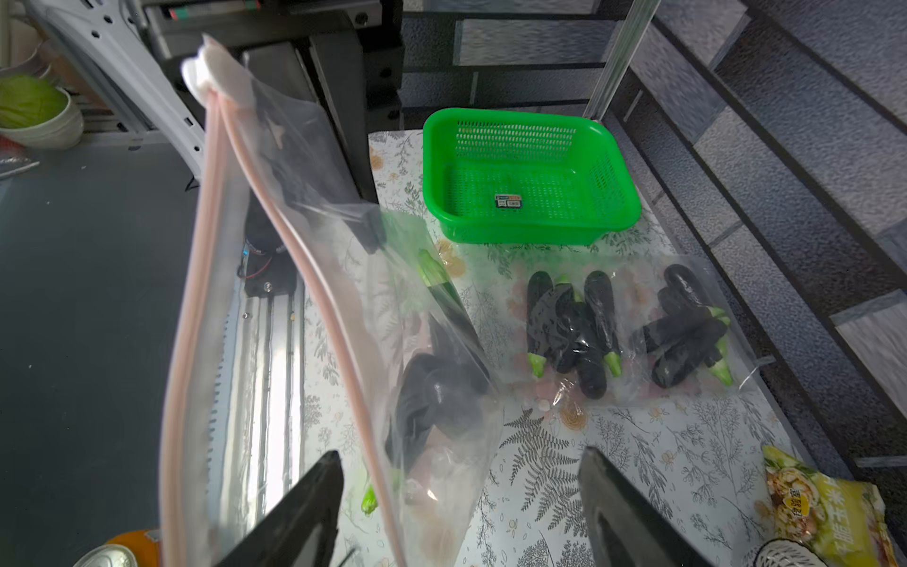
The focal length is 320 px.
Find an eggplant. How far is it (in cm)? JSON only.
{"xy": [688, 353], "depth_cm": 48.5}
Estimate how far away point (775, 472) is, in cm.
44.8
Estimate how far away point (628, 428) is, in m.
0.470
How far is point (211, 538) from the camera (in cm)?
36.2
